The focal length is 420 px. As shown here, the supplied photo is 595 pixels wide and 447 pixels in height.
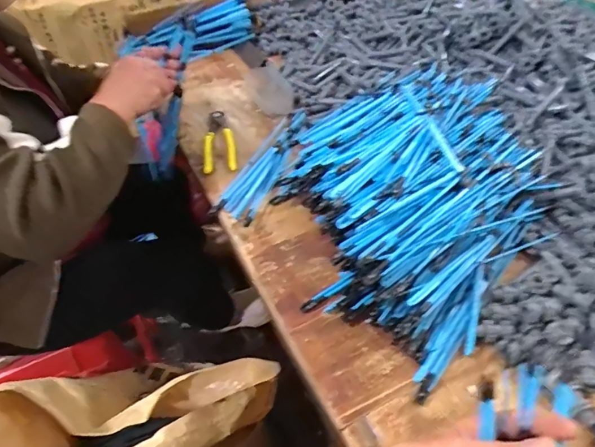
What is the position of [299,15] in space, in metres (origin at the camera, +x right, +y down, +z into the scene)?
(0.006, -0.508, 1.027)

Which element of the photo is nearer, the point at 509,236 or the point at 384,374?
the point at 384,374

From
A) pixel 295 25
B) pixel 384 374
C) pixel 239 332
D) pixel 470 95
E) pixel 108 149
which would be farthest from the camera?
pixel 239 332

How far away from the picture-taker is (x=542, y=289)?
0.473 metres

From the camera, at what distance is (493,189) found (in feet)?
1.635

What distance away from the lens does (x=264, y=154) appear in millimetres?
687

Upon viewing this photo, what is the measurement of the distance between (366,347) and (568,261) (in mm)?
271

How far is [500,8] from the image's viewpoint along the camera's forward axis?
0.754 m

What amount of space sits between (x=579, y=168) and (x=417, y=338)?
0.336 meters

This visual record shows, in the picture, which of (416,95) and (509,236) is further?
(416,95)

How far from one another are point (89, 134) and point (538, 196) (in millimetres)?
590

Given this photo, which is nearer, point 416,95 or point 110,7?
point 416,95

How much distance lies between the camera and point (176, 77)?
72.1cm

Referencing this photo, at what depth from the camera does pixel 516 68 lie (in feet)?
2.237

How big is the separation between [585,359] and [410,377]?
0.178 m

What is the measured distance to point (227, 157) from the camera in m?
0.701

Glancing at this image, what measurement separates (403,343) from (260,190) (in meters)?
0.301

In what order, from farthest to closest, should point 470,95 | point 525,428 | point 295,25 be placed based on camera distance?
point 295,25 > point 470,95 > point 525,428

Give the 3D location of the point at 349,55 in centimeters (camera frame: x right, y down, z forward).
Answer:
(10.3, -33.4, 83.5)

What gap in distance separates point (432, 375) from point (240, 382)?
1.352 feet

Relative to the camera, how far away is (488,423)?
0.301 metres

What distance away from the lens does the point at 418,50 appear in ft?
2.607

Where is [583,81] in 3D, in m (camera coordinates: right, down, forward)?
(0.455, -0.226, 0.666)
